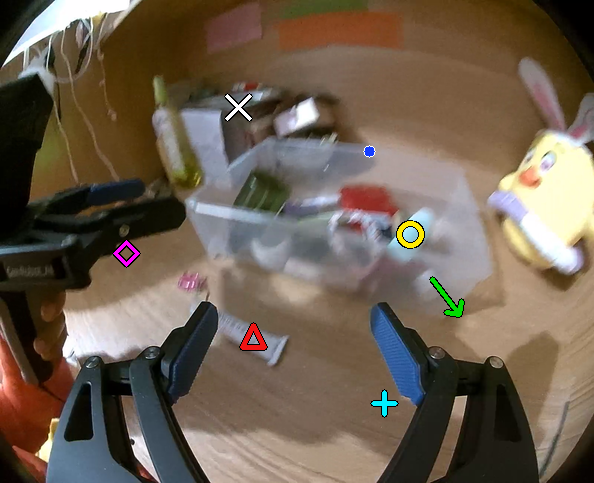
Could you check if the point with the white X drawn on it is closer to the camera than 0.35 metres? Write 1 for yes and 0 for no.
1
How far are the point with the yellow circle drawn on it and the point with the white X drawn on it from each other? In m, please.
0.271 metres.
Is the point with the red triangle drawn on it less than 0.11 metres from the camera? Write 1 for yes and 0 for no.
0
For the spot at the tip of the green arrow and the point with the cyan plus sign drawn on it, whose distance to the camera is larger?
The spot at the tip of the green arrow.
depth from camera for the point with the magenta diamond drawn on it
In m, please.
0.278 metres.
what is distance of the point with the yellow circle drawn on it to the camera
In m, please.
0.177 metres.
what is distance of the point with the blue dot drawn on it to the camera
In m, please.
0.244 metres.
